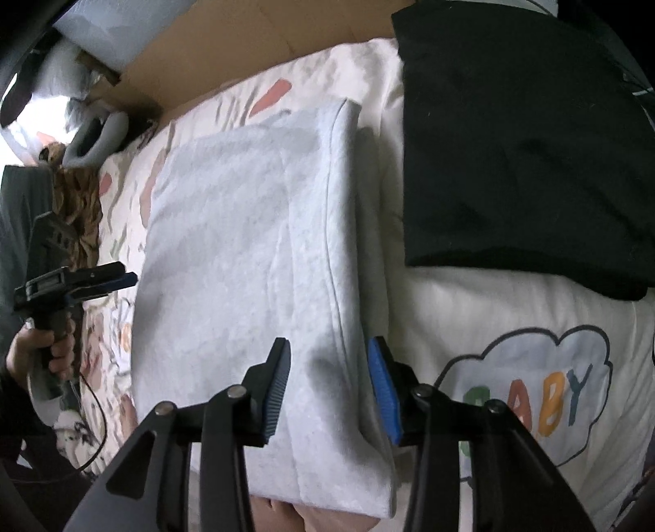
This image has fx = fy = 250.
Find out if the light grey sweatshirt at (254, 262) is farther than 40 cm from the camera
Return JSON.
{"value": false}
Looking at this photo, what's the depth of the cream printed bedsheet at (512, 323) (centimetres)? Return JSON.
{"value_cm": 13.4}
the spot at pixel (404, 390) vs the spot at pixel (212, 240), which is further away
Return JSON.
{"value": "spot at pixel (212, 240)"}
